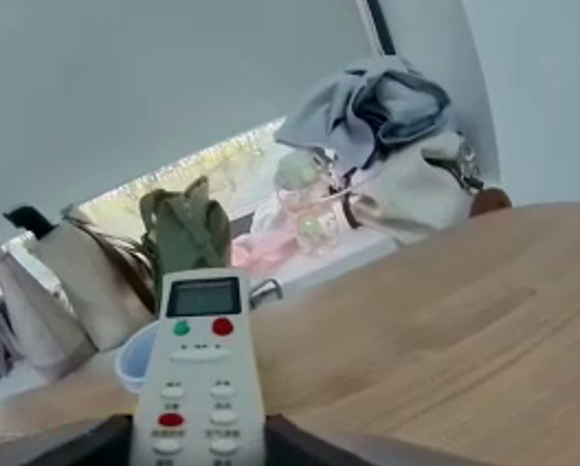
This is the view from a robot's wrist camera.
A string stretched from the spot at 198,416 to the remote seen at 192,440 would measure 0.8 centimetres.
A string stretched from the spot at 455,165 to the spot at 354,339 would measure 44.2 centimetres.
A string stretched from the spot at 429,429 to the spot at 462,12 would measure 67.6 centimetres.
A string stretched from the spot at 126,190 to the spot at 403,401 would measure 67.5 centimetres.
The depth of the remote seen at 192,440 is 8.3 centimetres.
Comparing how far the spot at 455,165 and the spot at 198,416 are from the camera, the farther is the spot at 455,165.
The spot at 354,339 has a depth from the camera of 29.5 centimetres.
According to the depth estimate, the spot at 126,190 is 67.8 centimetres from the camera.
